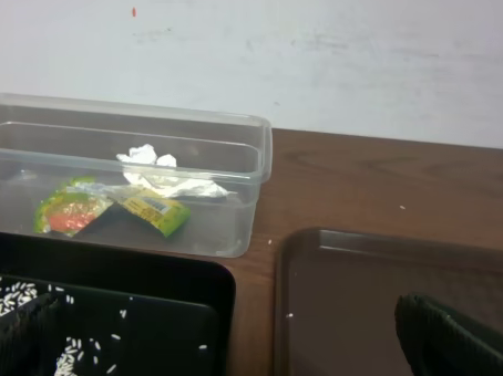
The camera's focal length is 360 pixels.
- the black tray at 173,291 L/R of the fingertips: Left.
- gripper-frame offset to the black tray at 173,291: 4.4 cm left, 13.3 cm down, 15.3 cm forward.
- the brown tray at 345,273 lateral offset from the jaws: 10.9 cm right.
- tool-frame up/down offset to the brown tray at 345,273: 14.9 cm down.
